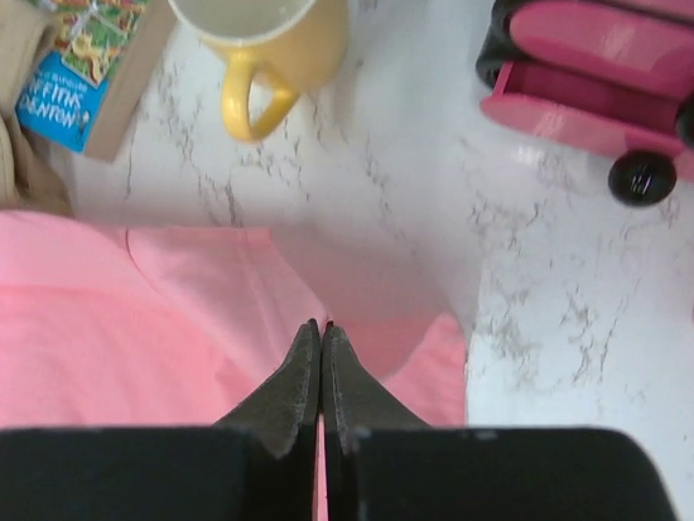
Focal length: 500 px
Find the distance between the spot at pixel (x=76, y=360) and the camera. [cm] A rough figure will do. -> Roughly 34 centimetres from the viewpoint.
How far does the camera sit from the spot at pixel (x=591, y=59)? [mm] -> The camera is 218 millimetres from the spot at pixel (x=591, y=59).
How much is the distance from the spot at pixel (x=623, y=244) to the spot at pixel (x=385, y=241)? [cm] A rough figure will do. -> ~14 centimetres
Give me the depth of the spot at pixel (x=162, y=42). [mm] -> Close to 327 millimetres.
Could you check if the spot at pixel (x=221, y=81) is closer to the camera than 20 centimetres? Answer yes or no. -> no
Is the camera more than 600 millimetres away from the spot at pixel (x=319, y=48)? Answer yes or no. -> no
